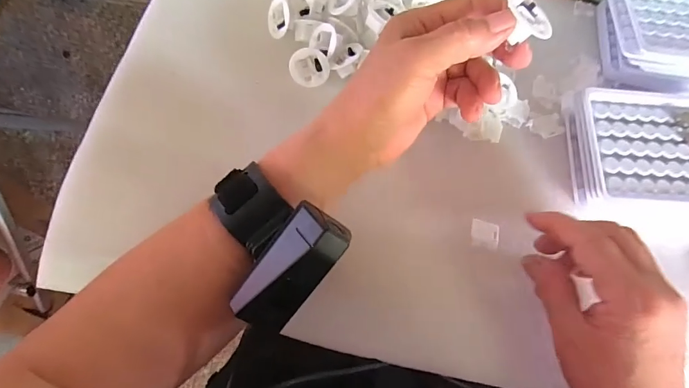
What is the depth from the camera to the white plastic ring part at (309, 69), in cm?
33.0
